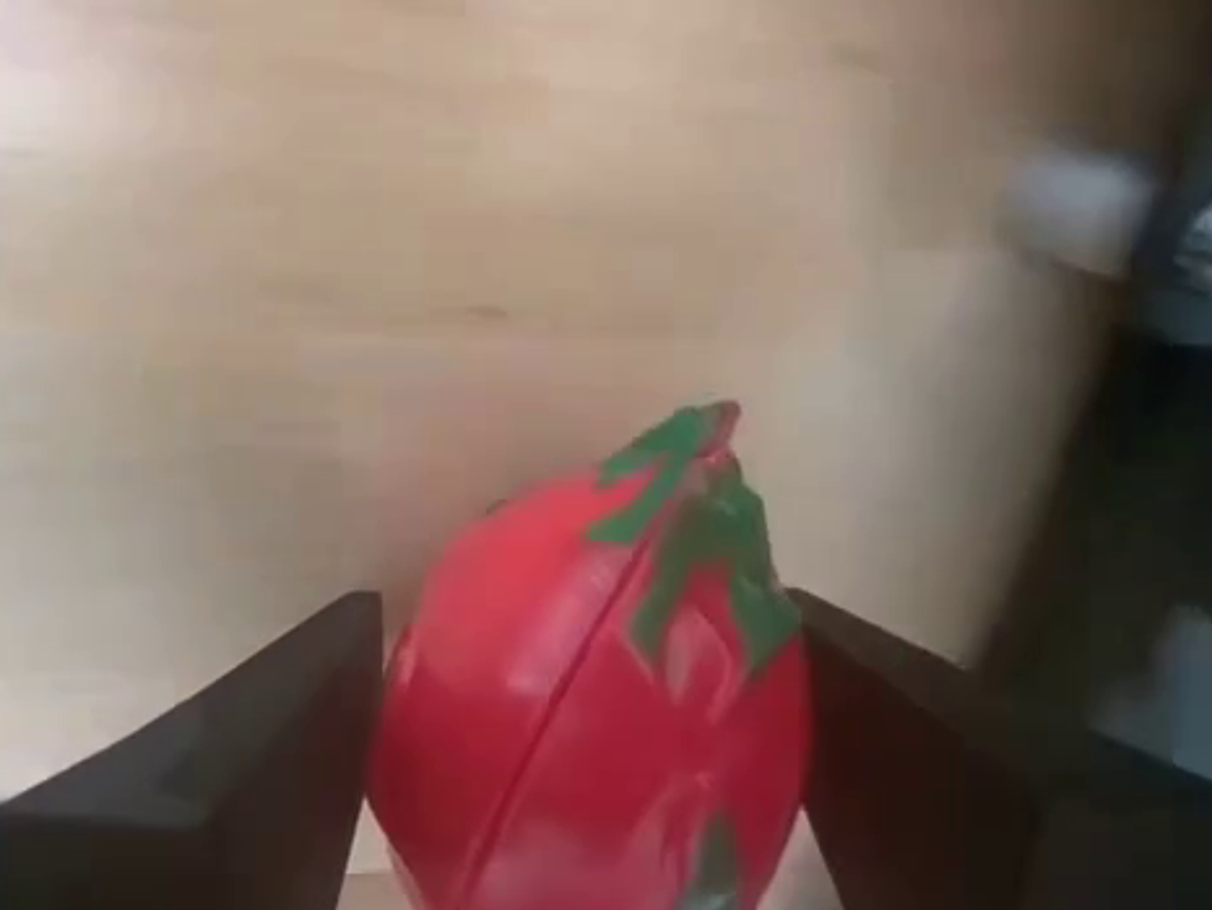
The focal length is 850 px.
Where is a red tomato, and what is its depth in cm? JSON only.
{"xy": [591, 708], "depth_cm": 7.5}
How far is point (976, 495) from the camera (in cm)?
11.7
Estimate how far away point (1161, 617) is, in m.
0.120
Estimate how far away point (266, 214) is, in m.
0.086
